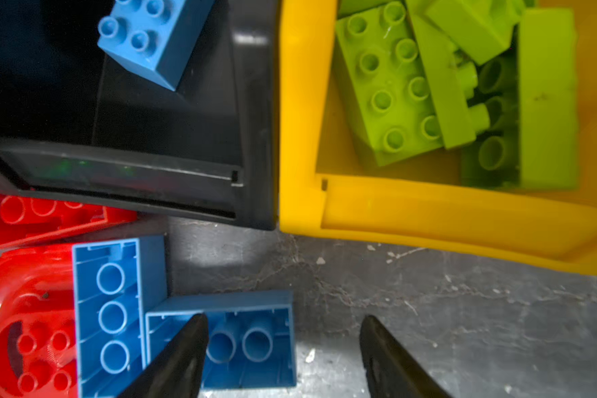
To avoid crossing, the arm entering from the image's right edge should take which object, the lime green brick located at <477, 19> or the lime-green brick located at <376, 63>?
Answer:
The lime green brick
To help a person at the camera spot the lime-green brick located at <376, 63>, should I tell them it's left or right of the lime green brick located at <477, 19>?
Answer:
Left
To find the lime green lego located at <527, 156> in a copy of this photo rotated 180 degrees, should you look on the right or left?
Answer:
Left
